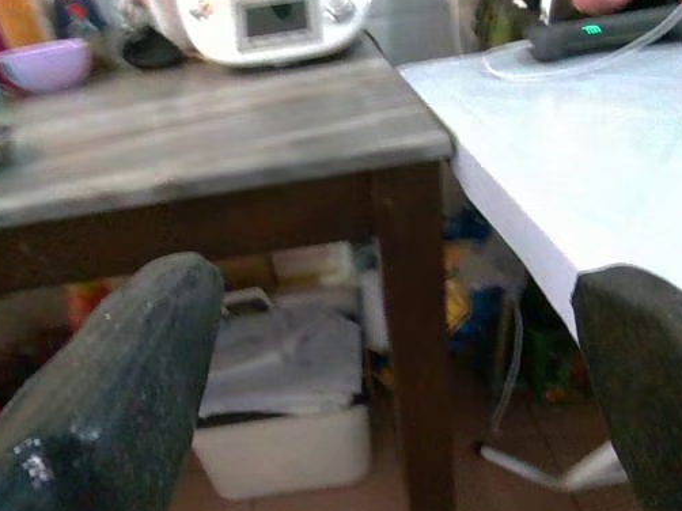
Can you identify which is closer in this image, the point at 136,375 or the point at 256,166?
the point at 136,375

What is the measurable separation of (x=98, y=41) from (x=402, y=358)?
0.799m

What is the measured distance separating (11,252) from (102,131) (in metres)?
0.180

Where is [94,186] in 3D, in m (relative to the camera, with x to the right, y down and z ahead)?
(-0.202, -0.056, 0.456)

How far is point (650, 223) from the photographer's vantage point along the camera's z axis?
0.954ft

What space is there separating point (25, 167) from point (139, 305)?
54.0 centimetres

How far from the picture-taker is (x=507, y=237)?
361 millimetres

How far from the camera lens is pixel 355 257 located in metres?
1.129

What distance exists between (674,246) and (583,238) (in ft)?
0.139

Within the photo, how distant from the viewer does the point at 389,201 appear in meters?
0.493

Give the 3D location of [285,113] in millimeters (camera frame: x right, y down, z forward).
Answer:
(-57, -146, 573)

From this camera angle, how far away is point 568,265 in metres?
0.278

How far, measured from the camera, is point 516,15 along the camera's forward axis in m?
0.782

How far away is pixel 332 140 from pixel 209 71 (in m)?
0.463

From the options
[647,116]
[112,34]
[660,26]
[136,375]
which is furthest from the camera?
[112,34]

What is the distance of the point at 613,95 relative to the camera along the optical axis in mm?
489

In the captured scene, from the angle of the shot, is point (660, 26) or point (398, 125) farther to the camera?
point (660, 26)

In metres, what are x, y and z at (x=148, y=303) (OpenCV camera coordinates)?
(-0.026, 0.007, 0.076)

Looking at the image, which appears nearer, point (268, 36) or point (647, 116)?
point (647, 116)

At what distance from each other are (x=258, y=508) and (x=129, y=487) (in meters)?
1.027

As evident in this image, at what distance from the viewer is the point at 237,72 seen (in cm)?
80.3

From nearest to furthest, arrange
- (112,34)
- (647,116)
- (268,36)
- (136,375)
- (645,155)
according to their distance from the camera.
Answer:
(136,375)
(645,155)
(647,116)
(268,36)
(112,34)

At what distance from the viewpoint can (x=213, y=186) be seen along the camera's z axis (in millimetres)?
453
